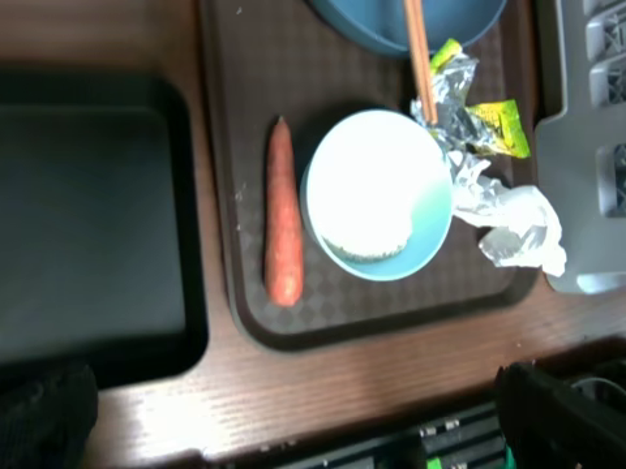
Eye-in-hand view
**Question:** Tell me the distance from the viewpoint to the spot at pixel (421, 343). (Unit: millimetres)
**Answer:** Relative to the camera, the spot at pixel (421, 343) sits at a depth of 375mm.

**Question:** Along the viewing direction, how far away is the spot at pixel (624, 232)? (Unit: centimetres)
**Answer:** The camera sees the spot at pixel (624, 232) at a depth of 36.7cm.

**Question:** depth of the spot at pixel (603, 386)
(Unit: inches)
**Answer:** The z-distance from the camera to the spot at pixel (603, 386) is 16.6in.

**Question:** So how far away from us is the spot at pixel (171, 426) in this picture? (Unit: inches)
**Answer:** The depth of the spot at pixel (171, 426) is 11.5in.

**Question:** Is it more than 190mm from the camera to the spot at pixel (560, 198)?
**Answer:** yes

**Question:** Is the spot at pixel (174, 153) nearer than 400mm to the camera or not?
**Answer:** yes

